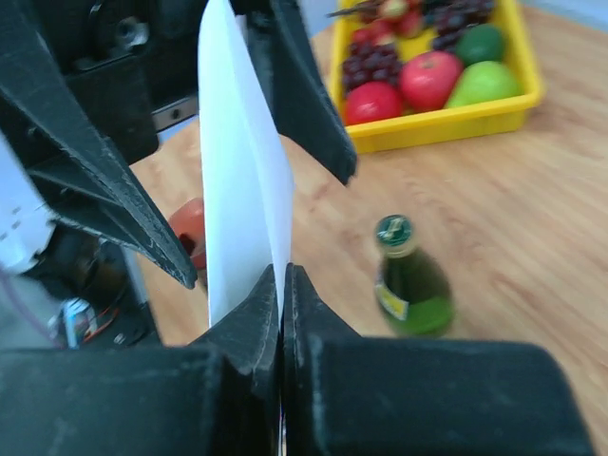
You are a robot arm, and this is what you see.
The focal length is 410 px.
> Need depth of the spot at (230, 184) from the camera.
12.1 centimetres.
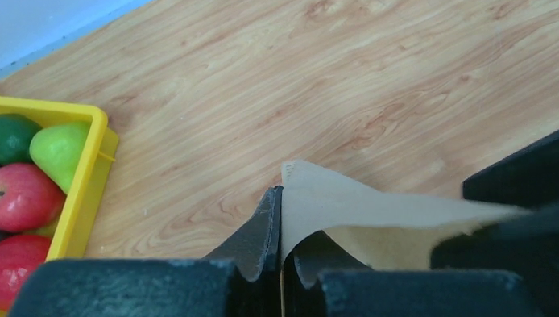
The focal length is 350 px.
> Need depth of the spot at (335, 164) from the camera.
40.4 centimetres.
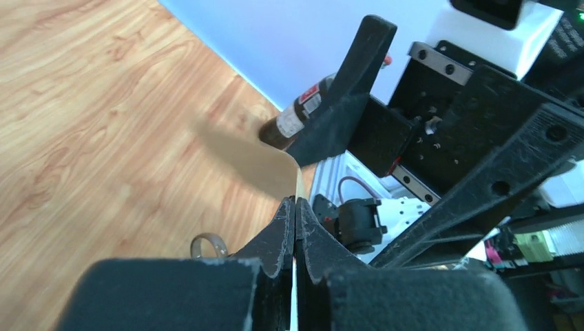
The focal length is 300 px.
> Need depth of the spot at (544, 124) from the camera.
13.2 centimetres.
